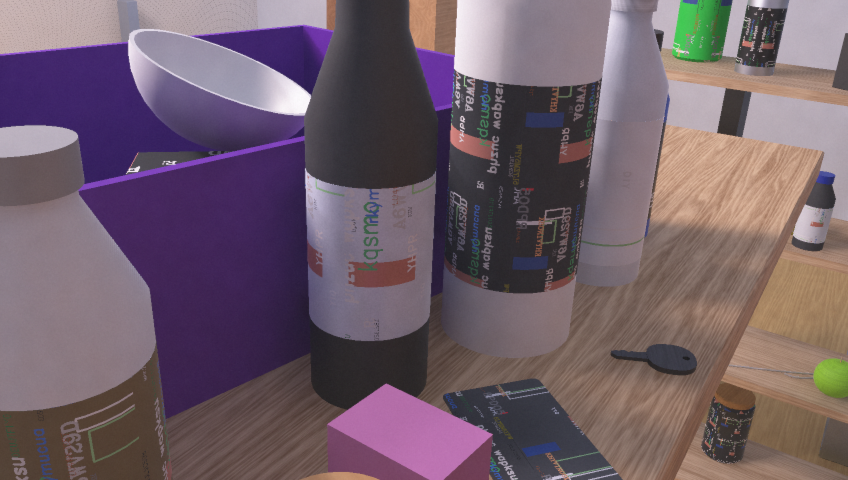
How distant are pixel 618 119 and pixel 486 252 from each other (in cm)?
13.1

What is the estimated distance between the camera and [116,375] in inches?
8.50

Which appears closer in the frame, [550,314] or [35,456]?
[35,456]

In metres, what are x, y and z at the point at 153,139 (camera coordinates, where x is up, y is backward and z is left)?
(0.083, -0.632, 0.224)

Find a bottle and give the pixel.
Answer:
[623,147]

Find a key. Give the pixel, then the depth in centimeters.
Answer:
(662, 358), 42.0 centimeters

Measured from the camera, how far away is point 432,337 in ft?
1.435

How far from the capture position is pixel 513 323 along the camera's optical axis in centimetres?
41.2

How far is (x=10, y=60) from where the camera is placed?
0.536 m

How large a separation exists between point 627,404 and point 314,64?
1.491 ft

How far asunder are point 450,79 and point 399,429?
0.374 metres

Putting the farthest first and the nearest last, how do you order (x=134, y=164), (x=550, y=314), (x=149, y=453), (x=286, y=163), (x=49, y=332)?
(x=134, y=164) → (x=550, y=314) → (x=286, y=163) → (x=149, y=453) → (x=49, y=332)

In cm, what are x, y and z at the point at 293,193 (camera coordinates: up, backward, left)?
(2.3, -37.5, 6.4)

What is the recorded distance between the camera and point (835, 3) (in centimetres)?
243.9

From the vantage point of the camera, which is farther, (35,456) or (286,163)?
(286,163)

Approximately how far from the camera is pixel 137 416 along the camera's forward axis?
0.227 m

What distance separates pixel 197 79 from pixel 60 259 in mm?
363

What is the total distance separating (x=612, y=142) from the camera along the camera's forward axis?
466mm

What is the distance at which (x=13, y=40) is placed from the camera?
2.893 m
